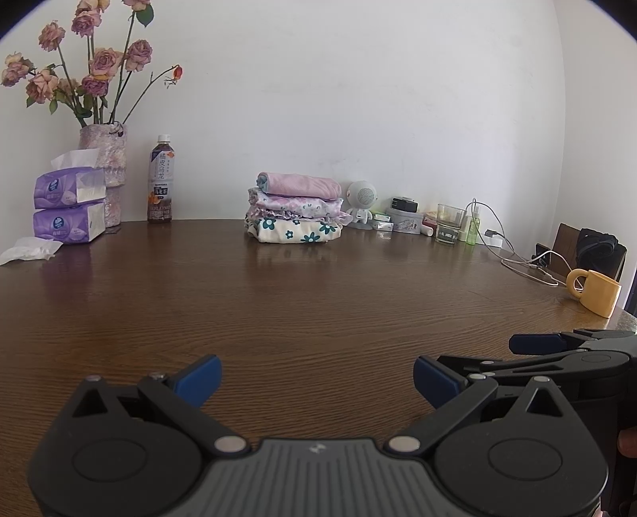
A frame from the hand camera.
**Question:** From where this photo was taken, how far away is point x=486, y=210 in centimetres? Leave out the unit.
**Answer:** 100.9

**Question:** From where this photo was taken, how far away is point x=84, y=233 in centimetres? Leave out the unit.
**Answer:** 40.8

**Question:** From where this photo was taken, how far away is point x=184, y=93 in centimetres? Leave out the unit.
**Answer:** 56.5

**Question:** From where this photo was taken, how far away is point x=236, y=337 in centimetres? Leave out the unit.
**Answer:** 23.8

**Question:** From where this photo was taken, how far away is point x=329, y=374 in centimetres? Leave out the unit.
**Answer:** 21.0

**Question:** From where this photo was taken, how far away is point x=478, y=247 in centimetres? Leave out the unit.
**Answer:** 82.4

